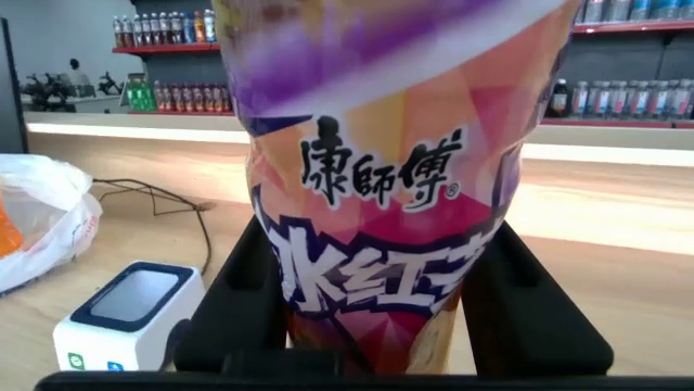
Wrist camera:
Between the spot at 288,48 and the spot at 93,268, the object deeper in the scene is the spot at 93,268.
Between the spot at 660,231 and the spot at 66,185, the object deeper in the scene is the spot at 66,185.
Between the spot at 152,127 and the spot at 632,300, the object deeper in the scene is the spot at 152,127.
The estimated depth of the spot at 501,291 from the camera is 3 inches.
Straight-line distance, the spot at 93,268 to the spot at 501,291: 25 inches.
